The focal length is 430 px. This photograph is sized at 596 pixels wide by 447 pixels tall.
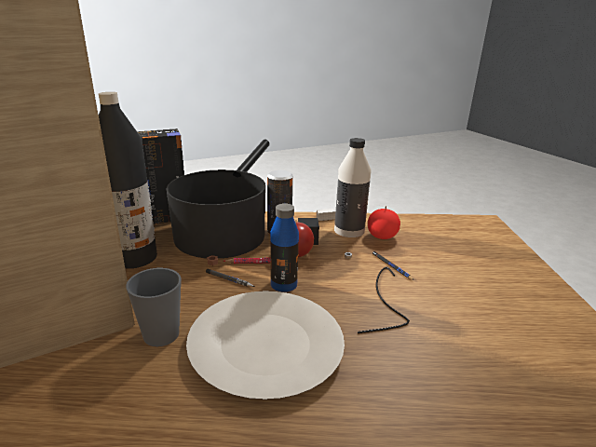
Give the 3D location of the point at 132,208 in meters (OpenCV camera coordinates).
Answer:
(-0.291, -0.027, 0.732)

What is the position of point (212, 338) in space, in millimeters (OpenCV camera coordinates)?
(-122, 165, 604)

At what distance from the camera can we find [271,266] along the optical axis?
723mm

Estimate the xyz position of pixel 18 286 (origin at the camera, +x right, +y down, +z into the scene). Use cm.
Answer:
(-35.6, 8.0, 51.8)

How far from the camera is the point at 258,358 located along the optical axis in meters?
0.58

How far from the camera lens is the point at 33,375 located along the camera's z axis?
536 mm

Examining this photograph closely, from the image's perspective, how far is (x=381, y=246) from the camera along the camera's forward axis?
887 mm

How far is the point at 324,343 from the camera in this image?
603 mm

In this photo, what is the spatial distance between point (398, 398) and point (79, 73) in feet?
1.77

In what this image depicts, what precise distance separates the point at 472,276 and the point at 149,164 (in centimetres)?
67.4

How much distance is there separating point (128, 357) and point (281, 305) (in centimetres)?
23.7

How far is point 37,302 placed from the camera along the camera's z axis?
1.769ft

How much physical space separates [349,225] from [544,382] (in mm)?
440

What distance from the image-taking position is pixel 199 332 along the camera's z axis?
0.61m

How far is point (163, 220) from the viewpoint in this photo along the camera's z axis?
95.2 centimetres

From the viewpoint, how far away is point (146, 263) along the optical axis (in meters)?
0.79
